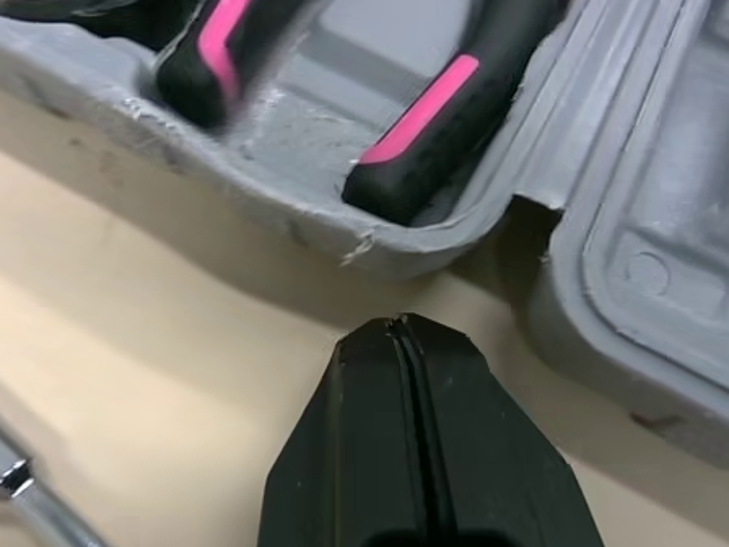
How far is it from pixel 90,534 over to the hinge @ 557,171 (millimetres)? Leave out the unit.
86
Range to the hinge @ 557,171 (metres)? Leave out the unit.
0.095
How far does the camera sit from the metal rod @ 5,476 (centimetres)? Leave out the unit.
9.2
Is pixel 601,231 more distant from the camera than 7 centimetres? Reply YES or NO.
YES
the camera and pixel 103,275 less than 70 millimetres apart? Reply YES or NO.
NO
